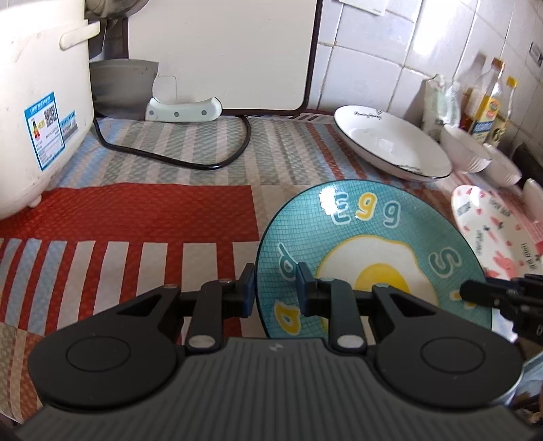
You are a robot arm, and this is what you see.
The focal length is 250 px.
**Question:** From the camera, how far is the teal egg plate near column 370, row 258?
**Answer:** Approximately 7.4 inches

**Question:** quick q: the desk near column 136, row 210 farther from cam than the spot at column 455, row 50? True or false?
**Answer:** False

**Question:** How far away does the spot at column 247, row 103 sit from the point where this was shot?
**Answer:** Approximately 13.6 inches

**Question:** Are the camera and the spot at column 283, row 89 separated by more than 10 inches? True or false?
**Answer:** True

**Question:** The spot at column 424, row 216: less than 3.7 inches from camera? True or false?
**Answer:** False

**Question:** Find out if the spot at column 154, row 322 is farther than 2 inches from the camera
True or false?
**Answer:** True

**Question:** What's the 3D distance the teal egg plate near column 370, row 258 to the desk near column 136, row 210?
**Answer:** Approximately 8.0 inches

